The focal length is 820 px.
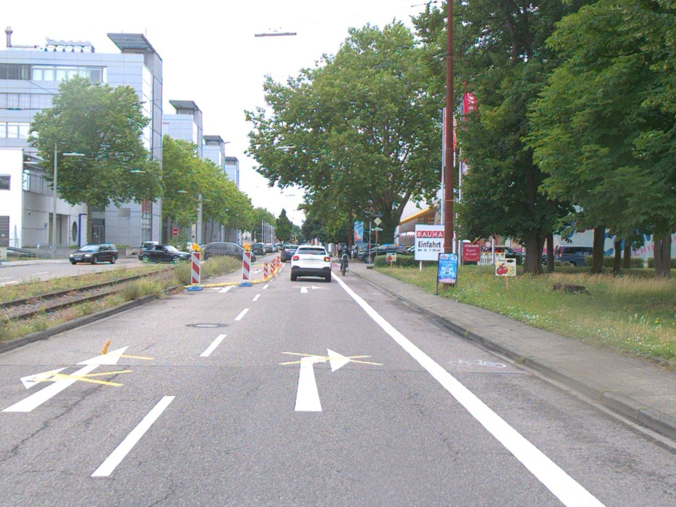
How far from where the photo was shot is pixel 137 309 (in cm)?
2116

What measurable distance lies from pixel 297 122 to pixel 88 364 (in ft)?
207

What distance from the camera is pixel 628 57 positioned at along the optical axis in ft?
73.7

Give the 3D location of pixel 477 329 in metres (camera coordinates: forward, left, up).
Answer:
(16.16, -2.76, -1.43)

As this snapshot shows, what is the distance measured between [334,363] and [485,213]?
31458mm

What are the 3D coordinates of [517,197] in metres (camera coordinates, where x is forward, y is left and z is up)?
(44.40, -9.80, 2.90)

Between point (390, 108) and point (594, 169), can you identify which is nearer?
point (594, 169)

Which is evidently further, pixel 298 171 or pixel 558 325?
pixel 298 171

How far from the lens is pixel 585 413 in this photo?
8.10 meters

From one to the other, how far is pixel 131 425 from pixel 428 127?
213ft

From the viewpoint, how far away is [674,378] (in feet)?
31.1

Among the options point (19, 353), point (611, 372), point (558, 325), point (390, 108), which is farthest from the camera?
point (390, 108)

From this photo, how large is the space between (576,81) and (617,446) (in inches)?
651

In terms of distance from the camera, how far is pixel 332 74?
76.5m

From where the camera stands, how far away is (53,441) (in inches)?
262

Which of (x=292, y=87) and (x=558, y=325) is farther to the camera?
(x=292, y=87)

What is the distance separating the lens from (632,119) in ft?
65.8

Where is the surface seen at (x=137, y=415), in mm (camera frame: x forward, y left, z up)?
(7670, 1859, -1434)

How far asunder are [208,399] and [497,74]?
3087cm

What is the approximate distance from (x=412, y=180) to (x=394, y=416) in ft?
213

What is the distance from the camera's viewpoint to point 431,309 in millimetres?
21489

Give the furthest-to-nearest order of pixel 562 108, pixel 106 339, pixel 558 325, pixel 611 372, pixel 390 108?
pixel 390 108 → pixel 562 108 → pixel 558 325 → pixel 106 339 → pixel 611 372

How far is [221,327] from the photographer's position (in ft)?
53.5
